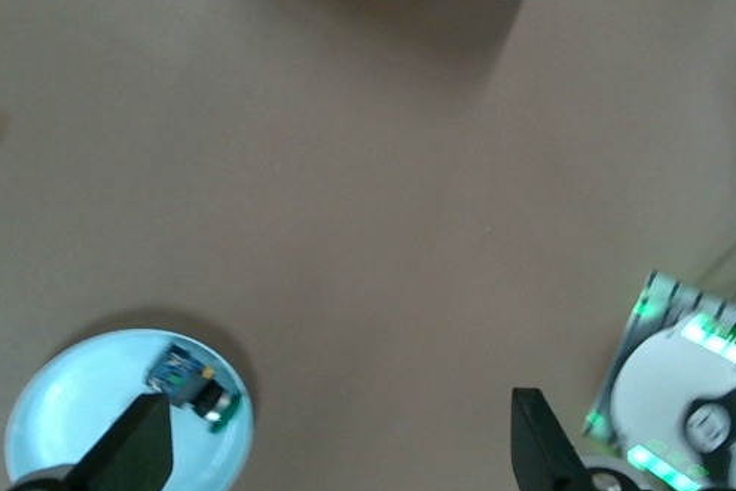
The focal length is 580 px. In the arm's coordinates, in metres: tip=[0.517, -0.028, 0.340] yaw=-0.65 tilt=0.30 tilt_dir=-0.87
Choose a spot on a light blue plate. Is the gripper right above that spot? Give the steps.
Light blue plate: pixel (86, 386)
Where the gripper would land: (253, 199)
Offset right in the image: about -0.142 m
Offset up in the image: about -0.146 m
Image right, in the arm's axes = (cos(yaw), sin(yaw)) = (cos(-0.65), sin(-0.65)) = (0.796, -0.605)
Image up, in the arm's axes = (-sin(yaw), cos(yaw)) = (0.605, 0.796)
Move = offset right * image right + offset up * image up = -0.142 * (0.796, -0.605) + (-0.146) * (0.605, 0.796) = (-0.201, -0.030) m
Goal = tip + move = (0.517, -0.028) + (-0.201, -0.030) = (0.316, -0.058) m
Distance to move = sqrt((-0.201)^2 + (-0.030)^2) = 0.203 m
Lined up (within 0.02 m)? 0.203 >= 0.02, so no
